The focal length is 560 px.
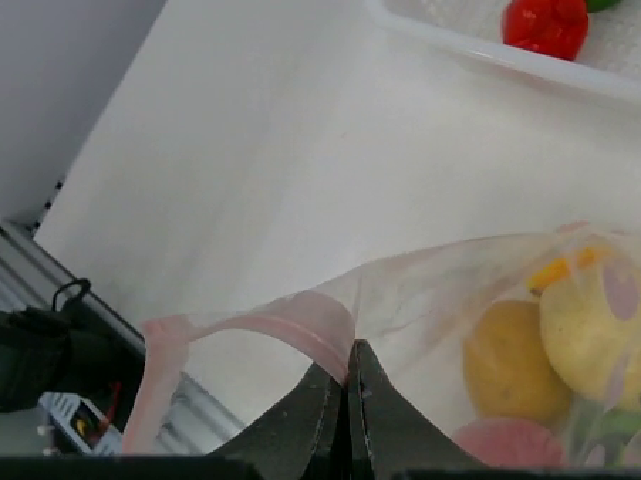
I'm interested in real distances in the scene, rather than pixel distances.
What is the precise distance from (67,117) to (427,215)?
1.819 feet

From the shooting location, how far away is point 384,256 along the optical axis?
471 millimetres

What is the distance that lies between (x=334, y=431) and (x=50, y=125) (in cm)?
79.6

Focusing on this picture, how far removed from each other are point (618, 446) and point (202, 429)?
351 mm

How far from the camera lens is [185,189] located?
0.618 m

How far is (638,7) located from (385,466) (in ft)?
1.551

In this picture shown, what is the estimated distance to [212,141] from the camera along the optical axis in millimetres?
620

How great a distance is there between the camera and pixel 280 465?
7.0 cm

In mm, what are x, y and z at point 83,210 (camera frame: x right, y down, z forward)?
(-287, -35, 700)

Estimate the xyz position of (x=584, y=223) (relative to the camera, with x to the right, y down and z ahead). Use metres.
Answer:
(0.194, -0.012, 0.395)

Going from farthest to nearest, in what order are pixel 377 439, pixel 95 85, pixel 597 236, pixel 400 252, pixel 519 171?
pixel 95 85, pixel 400 252, pixel 519 171, pixel 597 236, pixel 377 439

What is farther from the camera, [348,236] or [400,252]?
[348,236]

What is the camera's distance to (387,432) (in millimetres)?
84

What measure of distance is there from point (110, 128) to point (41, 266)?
18.9 centimetres

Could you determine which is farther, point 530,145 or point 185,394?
point 185,394

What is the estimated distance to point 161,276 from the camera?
59.9cm

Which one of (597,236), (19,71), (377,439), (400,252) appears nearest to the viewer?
(377,439)

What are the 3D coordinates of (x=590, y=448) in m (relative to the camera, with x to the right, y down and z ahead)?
(0.178, 0.137, 0.345)

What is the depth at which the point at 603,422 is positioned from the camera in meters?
0.342

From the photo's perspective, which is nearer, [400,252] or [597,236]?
[597,236]

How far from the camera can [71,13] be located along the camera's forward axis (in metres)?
0.734

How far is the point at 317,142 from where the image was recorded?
54.5cm

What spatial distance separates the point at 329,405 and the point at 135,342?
529 millimetres
